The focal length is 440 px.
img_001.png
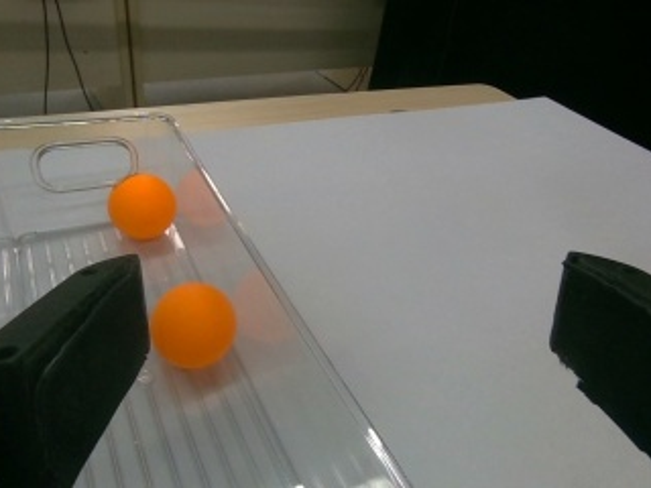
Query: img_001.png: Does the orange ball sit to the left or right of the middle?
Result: left
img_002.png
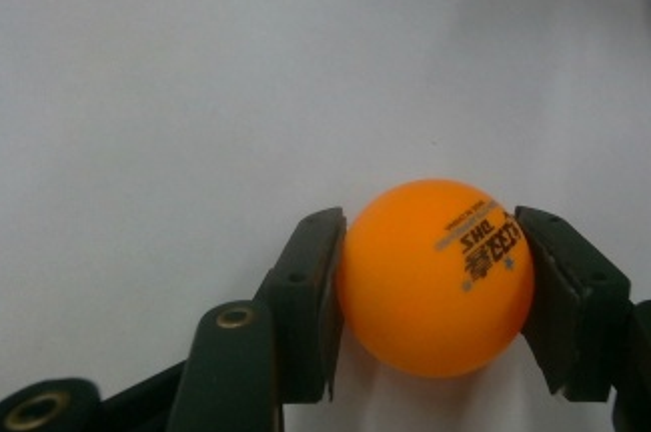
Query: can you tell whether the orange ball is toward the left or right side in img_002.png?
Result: right
